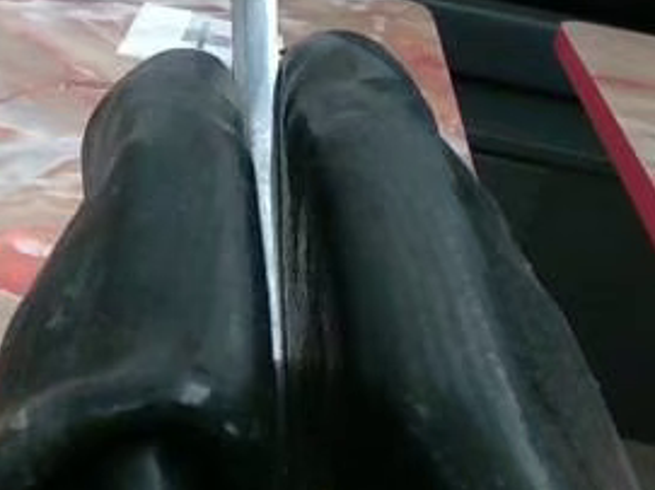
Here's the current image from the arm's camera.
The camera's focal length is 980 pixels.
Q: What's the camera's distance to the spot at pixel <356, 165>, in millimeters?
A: around 75 millimeters
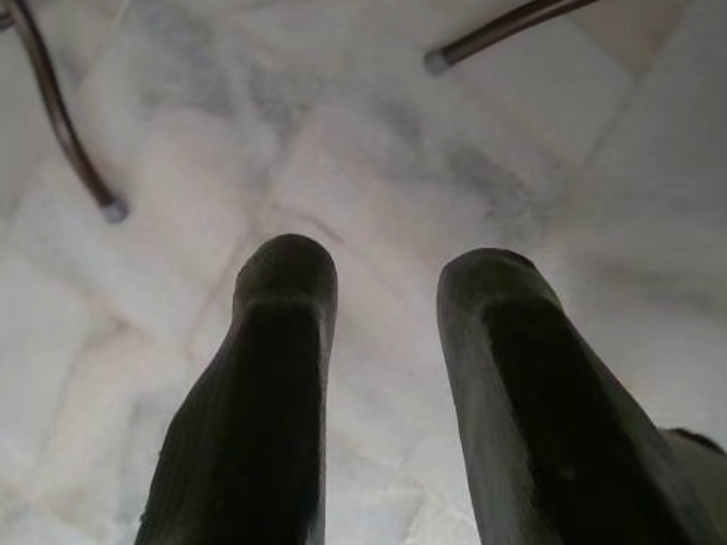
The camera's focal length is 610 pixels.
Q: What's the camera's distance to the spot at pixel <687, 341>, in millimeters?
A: around 625 millimeters
